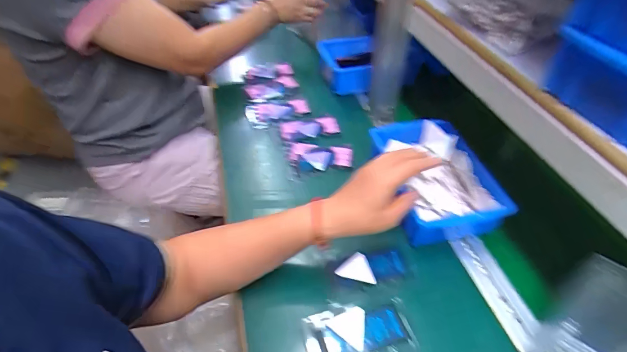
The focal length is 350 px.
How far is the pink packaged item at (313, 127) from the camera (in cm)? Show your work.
Edge pixels: (280, 133), (339, 125)
Real size ≈ 11.2 cm
Size in pixels = √((339 - 280)² + (133 - 125)²) = 60 px
Depth = focal length × real size / size in pixels = 350 × 11.2 / 60 = 65.3 cm
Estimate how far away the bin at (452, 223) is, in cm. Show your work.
Edge pixels: (417, 119), (465, 235)
Real size ≈ 18.9 cm
Size in pixels = √((465 - 417)² + (235 - 119)²) = 126 px
Depth = focal length × real size / size in pixels = 350 × 18.9 / 126 = 52.5 cm
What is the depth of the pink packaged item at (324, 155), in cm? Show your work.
Edge pixels: (287, 156), (352, 160)
Real size ≈ 11.3 cm
Size in pixels = √((352 - 287)² + (160 - 156)²) = 65 px
Depth = focal length × real size / size in pixels = 350 × 11.3 / 65 = 60.8 cm
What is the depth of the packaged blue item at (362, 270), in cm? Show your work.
Edge pixels: (329, 269), (403, 259)
Real size ≈ 9.9 cm
Size in pixels = √((403 - 329)² + (269 - 259)²) = 75 px
Depth = focal length × real size / size in pixels = 350 × 9.9 / 75 = 46.2 cm
